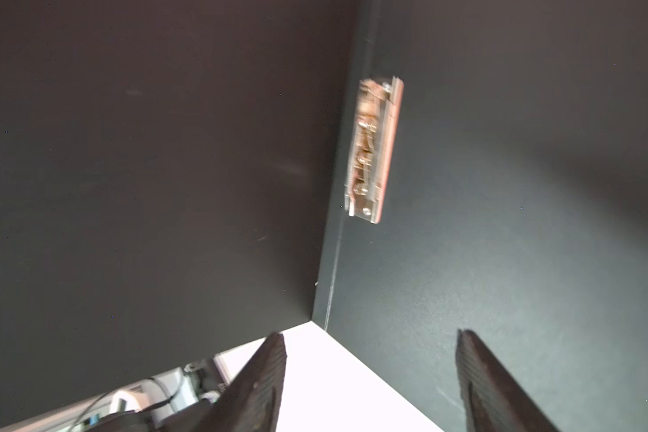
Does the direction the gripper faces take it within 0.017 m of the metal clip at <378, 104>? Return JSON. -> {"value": false}
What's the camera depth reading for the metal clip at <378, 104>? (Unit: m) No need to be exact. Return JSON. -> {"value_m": 0.21}
